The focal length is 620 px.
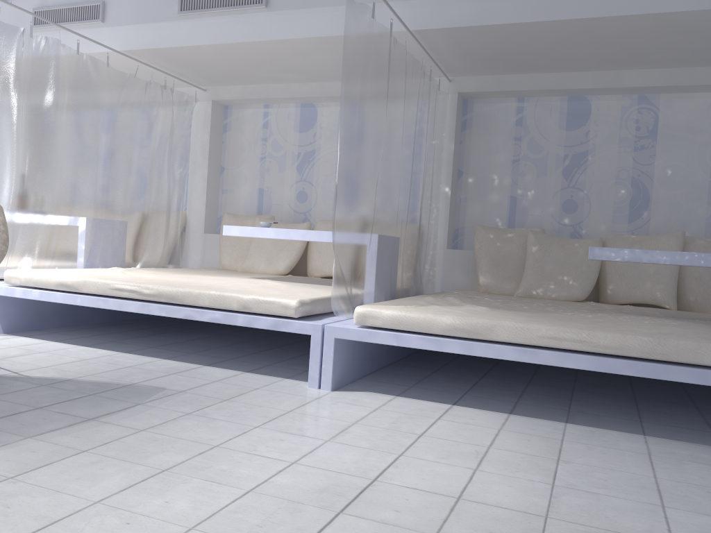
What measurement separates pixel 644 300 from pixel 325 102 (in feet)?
9.69

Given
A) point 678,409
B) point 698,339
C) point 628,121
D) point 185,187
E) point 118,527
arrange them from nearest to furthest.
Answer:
point 118,527 → point 698,339 → point 678,409 → point 628,121 → point 185,187

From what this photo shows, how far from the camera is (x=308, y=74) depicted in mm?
4850

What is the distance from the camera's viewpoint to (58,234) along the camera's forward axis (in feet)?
13.6

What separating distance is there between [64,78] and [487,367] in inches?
129

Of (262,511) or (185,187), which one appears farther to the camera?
(185,187)

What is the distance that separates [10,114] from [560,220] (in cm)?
374

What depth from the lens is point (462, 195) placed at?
4827 millimetres

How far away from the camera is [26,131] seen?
12.6 ft

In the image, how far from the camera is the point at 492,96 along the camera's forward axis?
470 cm

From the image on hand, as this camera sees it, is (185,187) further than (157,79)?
Yes

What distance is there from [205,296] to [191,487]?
1.55m

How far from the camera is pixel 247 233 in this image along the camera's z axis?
3900 mm

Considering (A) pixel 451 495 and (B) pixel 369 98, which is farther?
(B) pixel 369 98

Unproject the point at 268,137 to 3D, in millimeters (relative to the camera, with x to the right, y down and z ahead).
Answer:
(-773, -1149, 5464)

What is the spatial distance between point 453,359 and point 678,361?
1696 mm

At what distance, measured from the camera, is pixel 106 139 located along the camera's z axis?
449 centimetres

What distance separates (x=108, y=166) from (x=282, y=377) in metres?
2.46

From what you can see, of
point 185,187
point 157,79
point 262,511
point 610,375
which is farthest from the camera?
point 185,187

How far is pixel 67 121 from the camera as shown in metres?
4.13

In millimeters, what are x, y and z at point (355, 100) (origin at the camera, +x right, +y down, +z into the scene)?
(2, -794, 2942)

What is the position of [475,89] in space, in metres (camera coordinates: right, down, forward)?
(0.90, -1.32, 4.58)

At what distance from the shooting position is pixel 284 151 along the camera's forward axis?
5.40 meters
